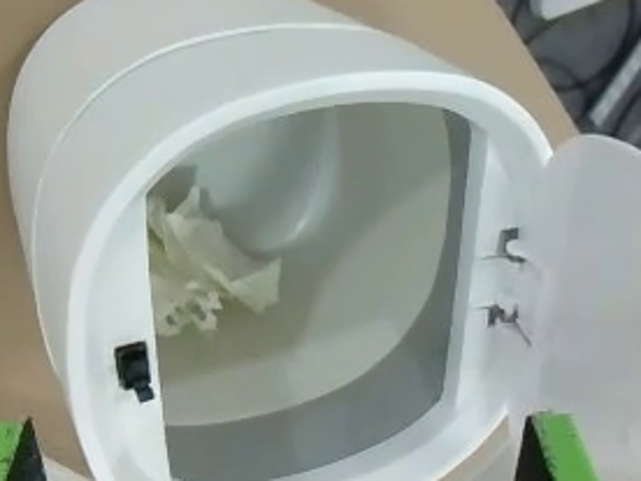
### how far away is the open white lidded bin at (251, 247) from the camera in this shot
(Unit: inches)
~13.0 in

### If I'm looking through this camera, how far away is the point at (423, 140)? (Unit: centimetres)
~26.8 cm

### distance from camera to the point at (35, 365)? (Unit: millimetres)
~329 mm

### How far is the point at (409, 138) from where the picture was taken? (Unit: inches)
~10.7 in

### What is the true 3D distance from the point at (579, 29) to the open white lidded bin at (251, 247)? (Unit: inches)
~54.3 in

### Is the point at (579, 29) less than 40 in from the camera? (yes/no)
no

